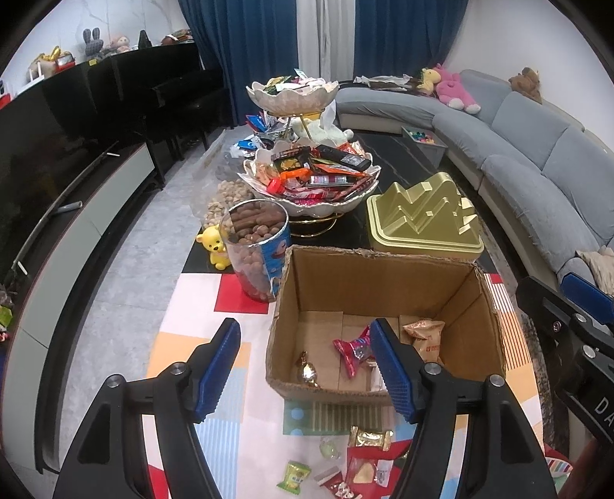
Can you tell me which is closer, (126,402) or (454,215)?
(126,402)

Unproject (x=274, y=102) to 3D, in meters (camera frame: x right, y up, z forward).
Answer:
(-0.061, 0.280, 0.387)

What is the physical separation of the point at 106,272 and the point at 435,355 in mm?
1451

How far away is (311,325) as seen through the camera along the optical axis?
13.53 inches

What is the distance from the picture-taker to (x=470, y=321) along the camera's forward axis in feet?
0.777

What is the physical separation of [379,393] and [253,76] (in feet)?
8.468

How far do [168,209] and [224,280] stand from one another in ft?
3.804

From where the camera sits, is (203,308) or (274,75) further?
(274,75)

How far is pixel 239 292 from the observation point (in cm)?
40.0

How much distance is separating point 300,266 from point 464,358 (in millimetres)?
244

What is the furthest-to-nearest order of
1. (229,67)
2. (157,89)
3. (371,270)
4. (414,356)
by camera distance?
(229,67) → (157,89) → (371,270) → (414,356)

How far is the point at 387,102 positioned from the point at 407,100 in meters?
0.188

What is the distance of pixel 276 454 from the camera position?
8.76 inches

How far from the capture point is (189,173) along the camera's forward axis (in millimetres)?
1580

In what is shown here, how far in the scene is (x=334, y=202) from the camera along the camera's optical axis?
427 mm

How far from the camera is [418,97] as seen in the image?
5.007ft

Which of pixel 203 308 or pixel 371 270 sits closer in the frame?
pixel 371 270

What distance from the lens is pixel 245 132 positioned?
80.97 inches

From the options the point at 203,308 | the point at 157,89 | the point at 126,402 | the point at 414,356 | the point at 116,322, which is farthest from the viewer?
the point at 157,89

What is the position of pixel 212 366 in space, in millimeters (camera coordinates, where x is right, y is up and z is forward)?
(-35, -43, 75)

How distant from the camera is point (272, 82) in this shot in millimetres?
426

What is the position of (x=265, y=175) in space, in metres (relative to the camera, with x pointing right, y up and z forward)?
(-0.080, 0.145, 0.441)

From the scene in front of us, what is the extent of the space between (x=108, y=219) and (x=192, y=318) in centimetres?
107.4
